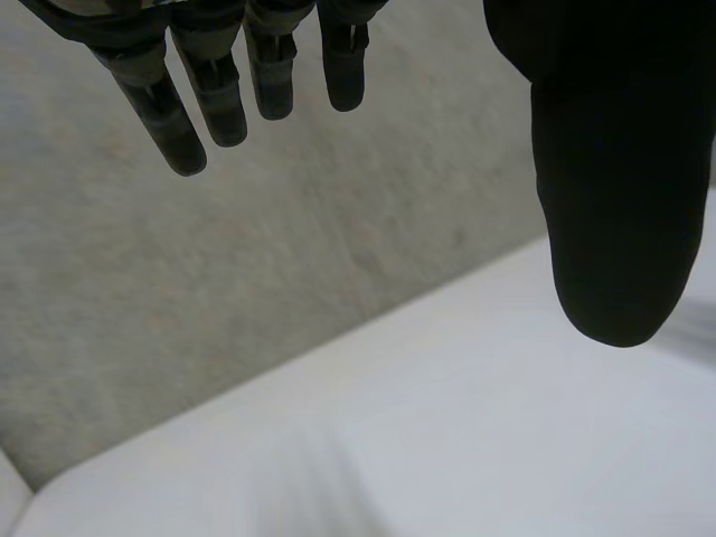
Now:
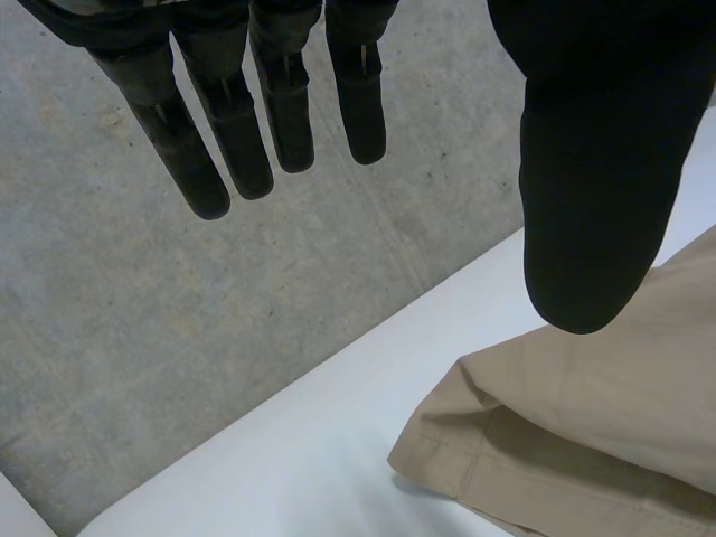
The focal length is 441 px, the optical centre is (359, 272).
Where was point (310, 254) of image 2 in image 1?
[275, 276]
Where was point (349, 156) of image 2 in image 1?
[322, 195]
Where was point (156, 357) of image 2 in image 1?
[129, 348]
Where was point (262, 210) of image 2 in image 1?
[238, 234]
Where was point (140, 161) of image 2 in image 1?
[135, 180]
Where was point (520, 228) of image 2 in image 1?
[466, 274]
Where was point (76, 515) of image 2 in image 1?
[45, 469]
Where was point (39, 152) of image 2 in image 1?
[47, 163]
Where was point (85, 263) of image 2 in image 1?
[77, 263]
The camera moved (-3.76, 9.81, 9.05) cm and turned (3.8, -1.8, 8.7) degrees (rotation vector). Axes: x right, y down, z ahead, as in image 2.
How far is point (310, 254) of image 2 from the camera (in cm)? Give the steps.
Same point in image 1: (275, 276)
Lens distortion: small
Corrected for the turn = (275, 276) rotated by (-3.8, 1.8, -8.7) degrees = (293, 317)
Parallax in y = 317 - 254 = 63 px
Pixels from centre = 317 - 272 = 45 px
Depth = (focal length * move down - pixels from centre * move ahead) / parallax = (441 * 9.81 - 45 * 9.05) / 63 = (4326.21 - 407.25) / 63 = 3918.96 / 63 = 62.2 cm
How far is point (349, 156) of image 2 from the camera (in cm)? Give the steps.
Same point in image 1: (322, 195)
Lens distortion: small
Corrected for the turn = (322, 195) rotated by (-3.8, 1.8, -8.7) degrees = (327, 230)
Parallax in y = 230 - 156 = 74 px
Pixels from centre = 230 - 272 = -42 px
Depth = (focal length * move down - pixels from centre * move ahead) / parallax = (441 * 9.81 - (-42) * 9.05) / 74 = (4326.21 - (-380.1)) / 74 = 4706.31 / 74 = 63.6 cm
